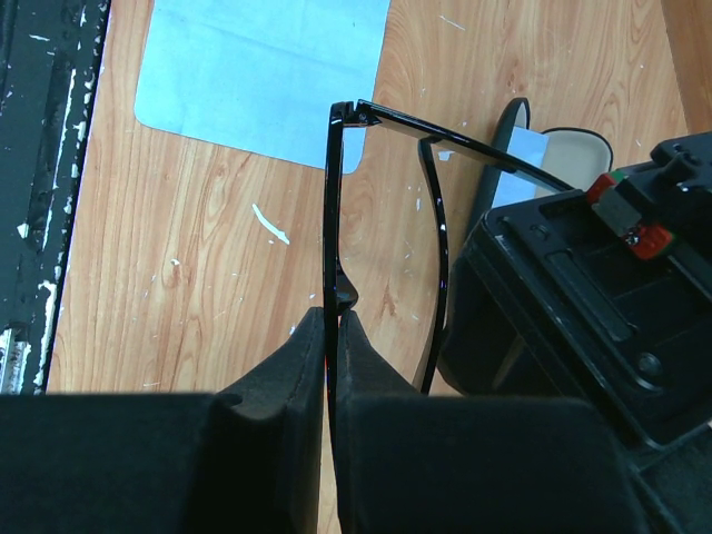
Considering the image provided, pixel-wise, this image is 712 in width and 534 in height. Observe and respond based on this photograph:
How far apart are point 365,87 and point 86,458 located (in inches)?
11.63

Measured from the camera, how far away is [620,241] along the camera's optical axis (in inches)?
3.68

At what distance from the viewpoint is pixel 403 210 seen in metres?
0.31

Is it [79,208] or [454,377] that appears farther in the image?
[79,208]

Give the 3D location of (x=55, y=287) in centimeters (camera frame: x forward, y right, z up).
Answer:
(24.6, -17.1, -1.3)

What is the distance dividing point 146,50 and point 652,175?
0.869 feet

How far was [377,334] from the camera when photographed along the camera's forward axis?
312 mm

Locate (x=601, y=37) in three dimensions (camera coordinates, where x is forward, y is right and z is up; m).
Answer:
(0.352, 0.204, 0.187)

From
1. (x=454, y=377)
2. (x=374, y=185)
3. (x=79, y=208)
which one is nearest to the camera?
(x=454, y=377)

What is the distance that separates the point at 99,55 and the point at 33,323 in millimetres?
157

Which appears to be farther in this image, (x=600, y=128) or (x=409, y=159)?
(x=600, y=128)

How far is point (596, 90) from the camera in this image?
1.165ft

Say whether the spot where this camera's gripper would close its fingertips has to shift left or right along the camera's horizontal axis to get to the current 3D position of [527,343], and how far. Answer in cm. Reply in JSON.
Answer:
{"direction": "right", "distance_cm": 4.2}

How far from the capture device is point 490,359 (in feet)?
0.41

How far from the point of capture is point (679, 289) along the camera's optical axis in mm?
87

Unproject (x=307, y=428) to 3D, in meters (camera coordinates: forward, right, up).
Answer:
(0.078, -0.008, -0.030)

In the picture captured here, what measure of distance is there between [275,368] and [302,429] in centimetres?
2.3

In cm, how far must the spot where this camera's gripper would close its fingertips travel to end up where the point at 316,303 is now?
14.8

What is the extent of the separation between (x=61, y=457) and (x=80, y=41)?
11.13 inches

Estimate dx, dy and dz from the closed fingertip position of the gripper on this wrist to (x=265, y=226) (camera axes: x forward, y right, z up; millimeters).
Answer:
(131, -50, 44)

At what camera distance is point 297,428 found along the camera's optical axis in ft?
0.22

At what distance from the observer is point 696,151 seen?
0.10 meters

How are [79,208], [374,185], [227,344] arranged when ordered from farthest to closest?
[374,185] > [227,344] > [79,208]

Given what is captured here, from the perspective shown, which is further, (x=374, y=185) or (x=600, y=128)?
(x=600, y=128)

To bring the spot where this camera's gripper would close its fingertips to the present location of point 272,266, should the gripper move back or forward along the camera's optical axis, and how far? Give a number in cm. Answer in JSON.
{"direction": "forward", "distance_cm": 13.5}

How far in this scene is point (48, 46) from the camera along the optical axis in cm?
23.4

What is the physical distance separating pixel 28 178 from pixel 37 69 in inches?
2.33
